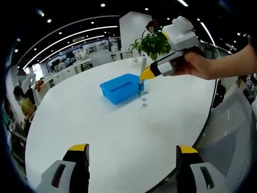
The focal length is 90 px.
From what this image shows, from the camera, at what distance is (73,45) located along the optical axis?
322.9cm

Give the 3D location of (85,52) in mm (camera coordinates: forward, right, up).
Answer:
(3762, -2819, 3099)

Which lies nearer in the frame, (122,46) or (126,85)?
(126,85)

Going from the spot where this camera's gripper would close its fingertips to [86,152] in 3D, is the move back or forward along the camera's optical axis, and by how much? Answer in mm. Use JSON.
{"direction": "back", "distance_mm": 38}

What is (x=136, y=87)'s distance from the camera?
13.35 inches

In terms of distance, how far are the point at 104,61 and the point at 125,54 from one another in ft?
6.862

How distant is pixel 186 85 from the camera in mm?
389

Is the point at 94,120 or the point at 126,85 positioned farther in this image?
the point at 126,85

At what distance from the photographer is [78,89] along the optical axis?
0.460 metres

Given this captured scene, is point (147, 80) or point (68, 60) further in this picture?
point (68, 60)

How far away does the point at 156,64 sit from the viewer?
0.178 meters

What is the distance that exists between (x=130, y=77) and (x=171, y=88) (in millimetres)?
210

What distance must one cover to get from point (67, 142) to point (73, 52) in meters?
5.694

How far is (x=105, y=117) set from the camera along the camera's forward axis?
0.856 feet

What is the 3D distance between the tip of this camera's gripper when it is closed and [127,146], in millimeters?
83

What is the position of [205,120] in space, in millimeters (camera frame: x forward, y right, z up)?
(209, 248, -54)

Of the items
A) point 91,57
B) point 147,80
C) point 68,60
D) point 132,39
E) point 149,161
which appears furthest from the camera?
point 68,60

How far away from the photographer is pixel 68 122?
25.1 centimetres

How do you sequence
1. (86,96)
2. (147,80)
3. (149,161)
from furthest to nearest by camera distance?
(147,80), (86,96), (149,161)

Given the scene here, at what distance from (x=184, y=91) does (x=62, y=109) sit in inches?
23.68

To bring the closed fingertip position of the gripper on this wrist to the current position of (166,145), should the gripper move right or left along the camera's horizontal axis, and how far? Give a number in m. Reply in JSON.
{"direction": "right", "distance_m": 0.075}

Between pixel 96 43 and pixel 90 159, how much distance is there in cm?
590.6

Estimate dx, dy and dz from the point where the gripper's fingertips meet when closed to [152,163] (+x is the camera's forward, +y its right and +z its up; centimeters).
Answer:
(3.2, 3.8, -6.8)

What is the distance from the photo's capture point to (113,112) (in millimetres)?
277

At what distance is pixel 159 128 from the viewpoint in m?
0.217

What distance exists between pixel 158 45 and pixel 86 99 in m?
0.642

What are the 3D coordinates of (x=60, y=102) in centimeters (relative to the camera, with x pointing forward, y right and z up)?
(37.1, -43.2, 1.1)
